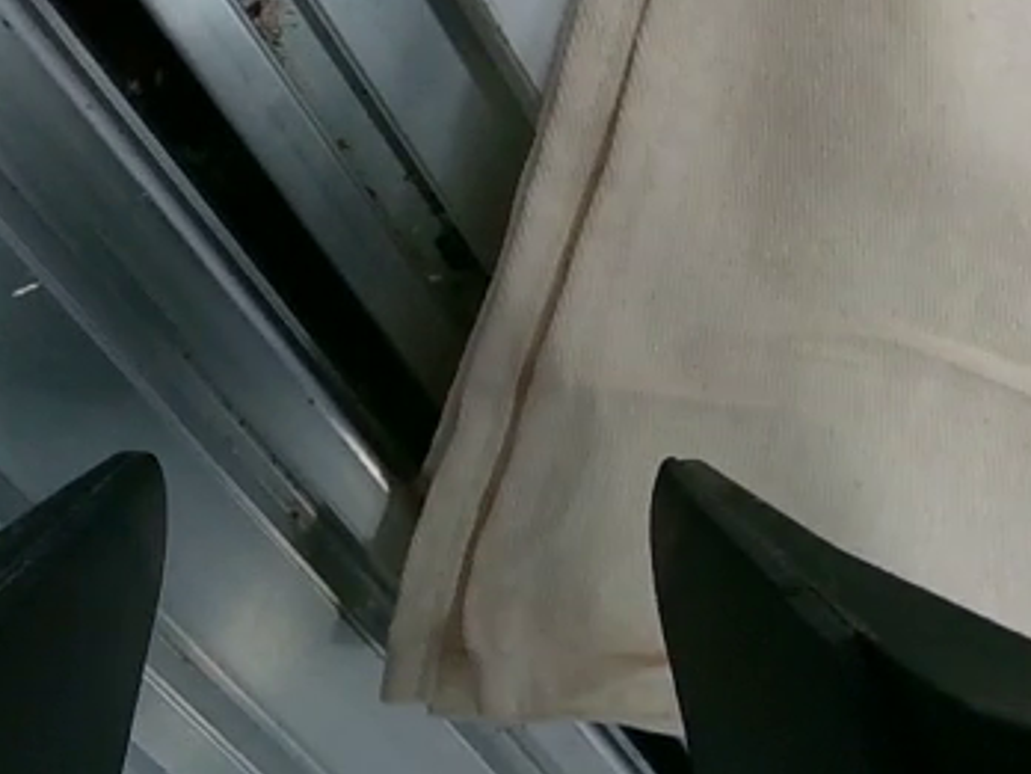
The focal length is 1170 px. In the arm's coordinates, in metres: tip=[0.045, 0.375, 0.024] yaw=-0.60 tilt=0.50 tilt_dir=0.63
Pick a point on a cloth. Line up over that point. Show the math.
Cloth: at (937, 217)
Spot straight below the gripper: (364, 400)
Gap right in the image ≈ 0.084 m
Gap up in the image ≈ 0.025 m
Image right, in the arm's axes = (cos(yaw), sin(yaw)) = (cos(-0.60), sin(-0.60)) = (0.825, -0.565)
Image up, in the arm's axes = (-sin(yaw), cos(yaw)) = (0.565, 0.825)
Move = gap right · image right + gap up · image up = 0.084 · (0.825, -0.565) + 0.025 · (0.565, 0.825) = (0.083, -0.027) m
New position = tip + move = (0.045, 0.375) + (0.083, -0.027) = (0.128, 0.348) m
Length of the move = √(0.083² + (-0.027)²) = 0.087 m
Lined up before moving (within 0.02 m)? 0.087 ≥ 0.02, so no
